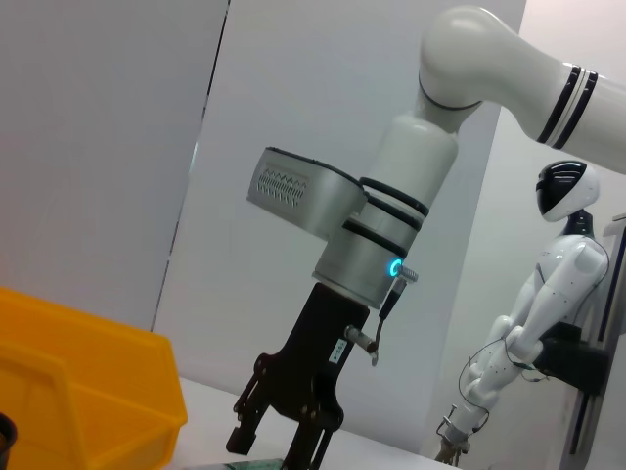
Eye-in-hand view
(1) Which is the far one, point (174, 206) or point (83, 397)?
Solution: Point (174, 206)
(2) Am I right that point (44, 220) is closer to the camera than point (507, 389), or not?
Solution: Yes
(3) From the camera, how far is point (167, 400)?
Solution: 50.5 centimetres
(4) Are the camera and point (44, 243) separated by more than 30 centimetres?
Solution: Yes
